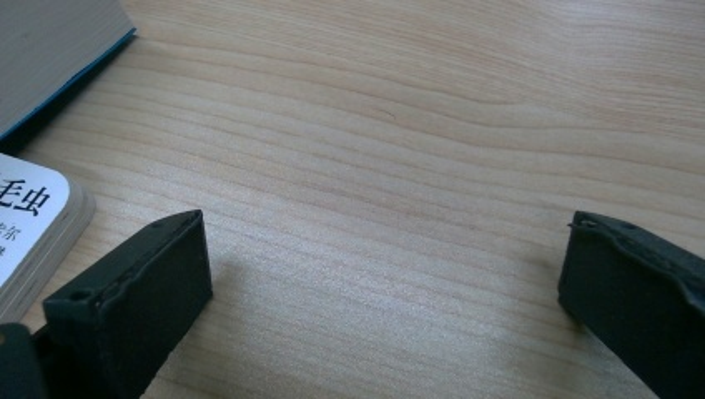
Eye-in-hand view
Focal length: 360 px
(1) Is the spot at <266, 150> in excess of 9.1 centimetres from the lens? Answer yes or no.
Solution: yes
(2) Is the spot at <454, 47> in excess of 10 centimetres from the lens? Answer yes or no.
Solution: yes
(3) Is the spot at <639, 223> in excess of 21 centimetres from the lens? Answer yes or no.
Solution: no
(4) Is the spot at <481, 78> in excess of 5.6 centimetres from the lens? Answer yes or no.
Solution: yes
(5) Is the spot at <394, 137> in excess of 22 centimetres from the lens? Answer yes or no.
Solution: no
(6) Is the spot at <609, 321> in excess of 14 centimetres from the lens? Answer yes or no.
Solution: no
